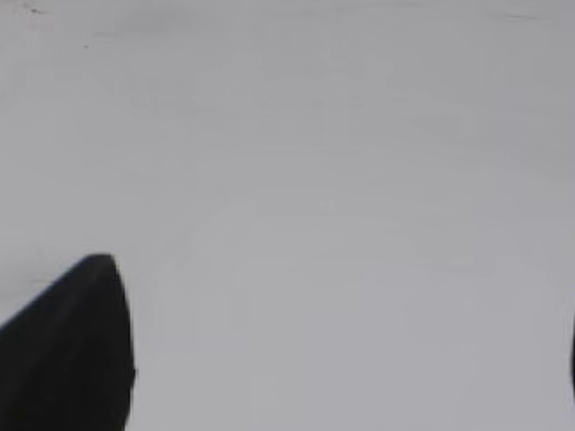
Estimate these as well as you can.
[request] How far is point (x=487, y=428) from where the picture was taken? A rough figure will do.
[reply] 31 cm.
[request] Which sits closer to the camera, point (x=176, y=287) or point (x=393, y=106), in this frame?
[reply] Point (x=176, y=287).
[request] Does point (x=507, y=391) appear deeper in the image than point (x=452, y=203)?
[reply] No.
